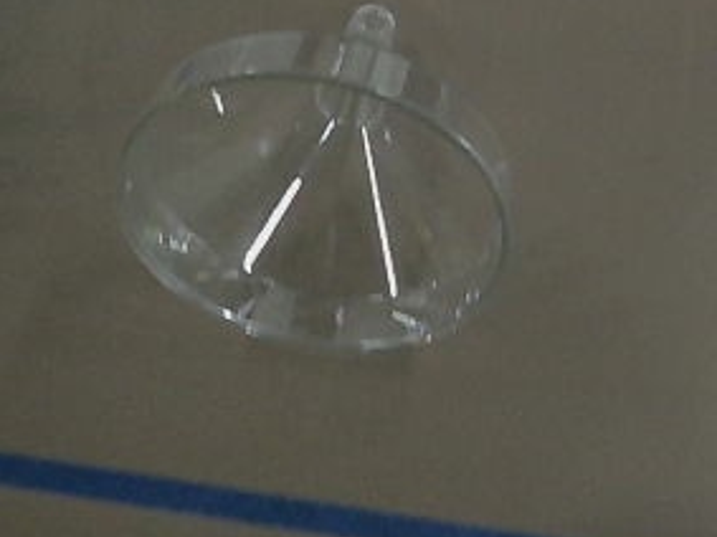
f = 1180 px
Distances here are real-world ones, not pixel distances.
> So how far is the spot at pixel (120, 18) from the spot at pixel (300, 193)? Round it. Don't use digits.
Nine centimetres.
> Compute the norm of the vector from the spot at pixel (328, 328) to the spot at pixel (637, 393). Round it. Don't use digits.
Ten centimetres.
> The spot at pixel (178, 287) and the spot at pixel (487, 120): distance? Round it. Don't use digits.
Eleven centimetres.
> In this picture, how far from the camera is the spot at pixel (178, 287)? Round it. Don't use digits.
Thirty-eight centimetres.
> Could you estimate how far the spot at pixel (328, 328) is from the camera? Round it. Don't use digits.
Thirty-eight centimetres.
